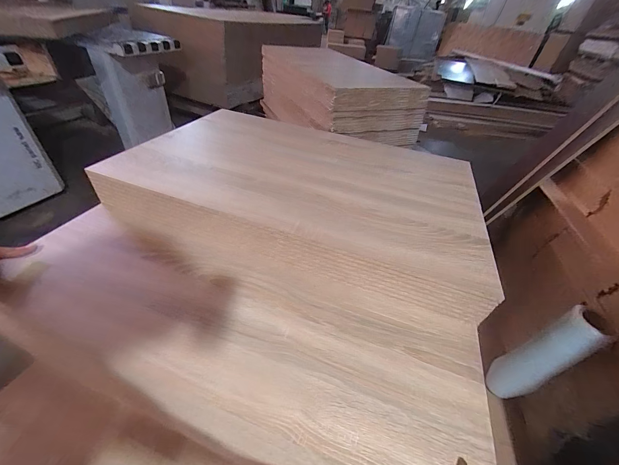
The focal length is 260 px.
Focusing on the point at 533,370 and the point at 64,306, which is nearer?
the point at 64,306

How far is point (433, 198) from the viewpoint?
679 mm

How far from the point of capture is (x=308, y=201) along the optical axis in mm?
618

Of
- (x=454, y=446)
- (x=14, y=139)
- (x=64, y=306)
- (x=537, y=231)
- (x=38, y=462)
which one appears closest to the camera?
(x=454, y=446)

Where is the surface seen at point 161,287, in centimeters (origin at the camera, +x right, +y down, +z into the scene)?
(-29.4, 10.9, 52.0)

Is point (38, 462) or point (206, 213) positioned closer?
point (206, 213)

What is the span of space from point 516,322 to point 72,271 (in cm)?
173.6

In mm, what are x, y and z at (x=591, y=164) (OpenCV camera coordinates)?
(1098, -265, 1016)

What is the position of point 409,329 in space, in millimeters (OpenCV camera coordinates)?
(189, 182, 493)

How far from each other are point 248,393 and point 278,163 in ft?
1.836

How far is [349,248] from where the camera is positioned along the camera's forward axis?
50.2 centimetres

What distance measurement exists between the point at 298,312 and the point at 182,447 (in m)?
0.704

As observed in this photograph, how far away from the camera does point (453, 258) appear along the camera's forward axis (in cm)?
50.9

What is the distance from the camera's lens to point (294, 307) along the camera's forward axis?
50.8 centimetres

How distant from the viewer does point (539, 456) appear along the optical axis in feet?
3.264

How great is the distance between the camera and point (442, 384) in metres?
0.421

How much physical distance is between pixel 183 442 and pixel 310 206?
2.777 feet

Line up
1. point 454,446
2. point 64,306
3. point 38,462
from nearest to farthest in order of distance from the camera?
point 454,446
point 64,306
point 38,462

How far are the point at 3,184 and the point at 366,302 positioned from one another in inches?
99.30

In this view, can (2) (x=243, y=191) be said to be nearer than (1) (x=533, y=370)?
Yes

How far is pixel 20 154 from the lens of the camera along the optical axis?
1.759 meters

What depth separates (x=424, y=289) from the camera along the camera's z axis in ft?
1.618

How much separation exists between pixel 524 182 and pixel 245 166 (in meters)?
1.339
